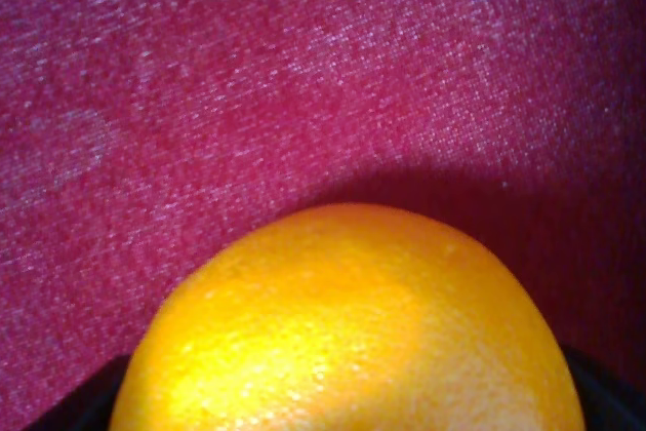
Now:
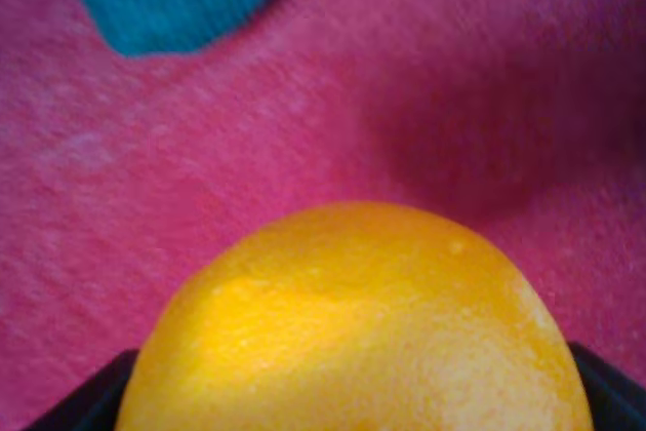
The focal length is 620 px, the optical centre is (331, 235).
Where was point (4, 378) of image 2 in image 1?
out of view
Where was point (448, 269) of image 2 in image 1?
moved
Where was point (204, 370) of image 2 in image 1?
moved
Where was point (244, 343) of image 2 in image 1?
moved
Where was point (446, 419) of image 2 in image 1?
moved
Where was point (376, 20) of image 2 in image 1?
out of view
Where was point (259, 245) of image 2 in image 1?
moved
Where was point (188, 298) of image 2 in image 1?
moved
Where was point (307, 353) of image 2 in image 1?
moved
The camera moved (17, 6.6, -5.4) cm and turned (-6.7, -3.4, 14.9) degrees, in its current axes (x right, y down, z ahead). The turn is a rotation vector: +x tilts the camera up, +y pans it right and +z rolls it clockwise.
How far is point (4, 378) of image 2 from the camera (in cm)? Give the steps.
In image 1: out of view, so can't triangulate
Depth ≈ 25.1 cm
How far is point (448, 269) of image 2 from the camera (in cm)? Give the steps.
In image 1: it moved, so can't triangulate
Depth ≈ 8.6 cm
